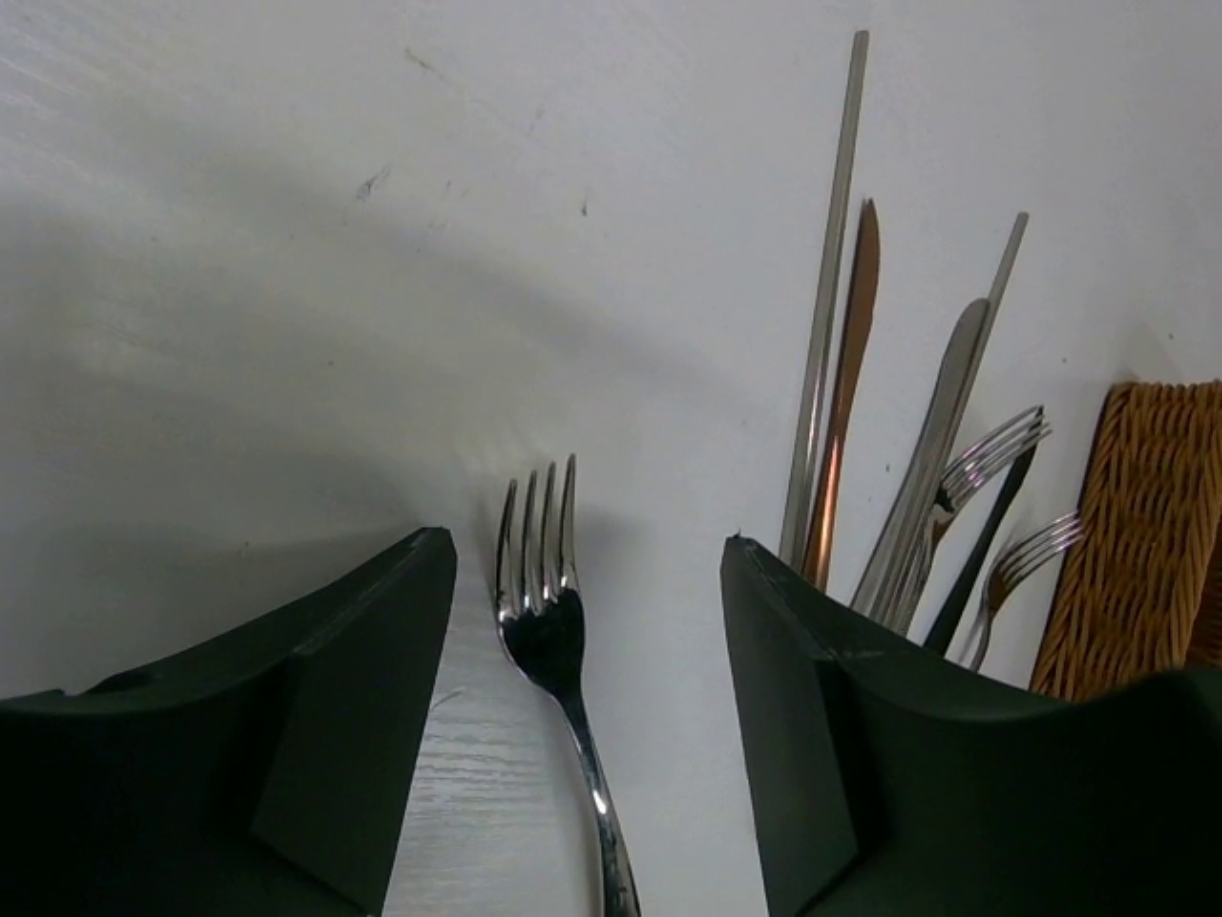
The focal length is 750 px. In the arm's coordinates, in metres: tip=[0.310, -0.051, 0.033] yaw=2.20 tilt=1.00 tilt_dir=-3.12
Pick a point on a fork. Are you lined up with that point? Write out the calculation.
Fork: at (541, 619)
Going straight down, the gripper lands at: (517, 531)
Gap right in the image ≈ 0.006 m
Gap up in the image ≈ -0.021 m
Image right, in the arm's axes = (cos(yaw), sin(yaw)) = (cos(2.20), sin(2.20)) = (-0.589, 0.808)
Image up, in the arm's axes = (-sin(yaw), cos(yaw)) = (-0.808, -0.589)
Move = gap right × image right + gap up × image up = 0.006 × (-0.589, 0.808) + (-0.021) × (-0.808, -0.589) = (0.013, 0.017) m
Goal = tip + move = (0.310, -0.051) + (0.013, 0.017) = (0.323, -0.034) m
Distance to move = √(0.013² + 0.017²) = 0.021 m
Lined up (within 0.02 m)? 0.021 ≥ 0.02, so no
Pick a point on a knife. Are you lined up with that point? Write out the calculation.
Knife: at (863, 285)
Going straight down, the gripper lands at: (517, 531)
Gap right in the image ≈ 0.133 m
Gap up in the image ≈ 0.064 m
Image right, in the arm's axes = (cos(yaw), sin(yaw)) = (cos(2.20), sin(2.20)) = (-0.589, 0.808)
Image up, in the arm's axes = (-sin(yaw), cos(yaw)) = (-0.808, -0.589)
Move = gap right × image right + gap up × image up = 0.133 × (-0.589, 0.808) + 0.064 × (-0.808, -0.589) = (-0.130, 0.070) m
Goal = tip + move = (0.310, -0.051) + (-0.130, 0.070) = (0.180, 0.019) m
Distance to move = √((-0.130)² + 0.070²) = 0.148 m
Lined up (within 0.02 m)? 0.148 ≥ 0.02, so no
